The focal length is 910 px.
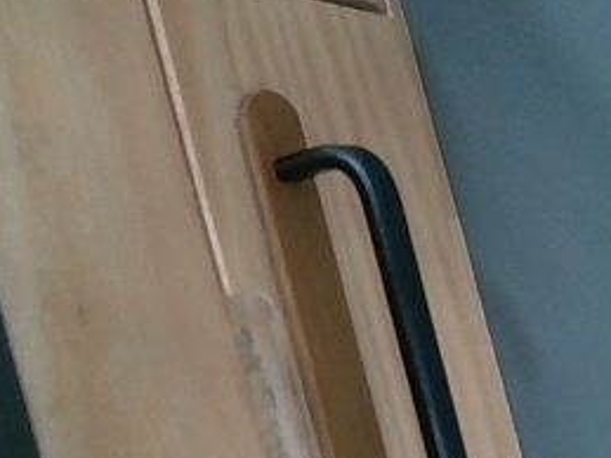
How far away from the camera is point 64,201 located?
0.644 ft

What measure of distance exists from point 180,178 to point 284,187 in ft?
0.139

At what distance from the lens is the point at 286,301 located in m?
0.256

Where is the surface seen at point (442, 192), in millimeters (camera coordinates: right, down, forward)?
(56, -15, 373)

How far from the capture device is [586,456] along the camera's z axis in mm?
363

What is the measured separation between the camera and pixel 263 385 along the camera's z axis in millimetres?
239

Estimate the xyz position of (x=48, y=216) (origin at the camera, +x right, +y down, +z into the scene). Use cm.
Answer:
(-5.3, -0.2, 19.1)

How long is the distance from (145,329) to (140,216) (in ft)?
0.089

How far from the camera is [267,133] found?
10.49 inches

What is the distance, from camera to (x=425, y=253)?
13.62 inches

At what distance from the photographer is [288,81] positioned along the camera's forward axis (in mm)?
289

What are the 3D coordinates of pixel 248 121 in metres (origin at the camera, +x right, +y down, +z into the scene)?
(-0.016, -0.030, 0.259)

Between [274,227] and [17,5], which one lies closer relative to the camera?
[17,5]

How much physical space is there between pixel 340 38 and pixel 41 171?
0.533 feet

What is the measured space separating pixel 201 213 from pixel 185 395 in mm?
50

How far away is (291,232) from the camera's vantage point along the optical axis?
0.264 m

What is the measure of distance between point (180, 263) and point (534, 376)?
0.659ft

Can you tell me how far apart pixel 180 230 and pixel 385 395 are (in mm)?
97

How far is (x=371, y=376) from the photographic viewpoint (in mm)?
281
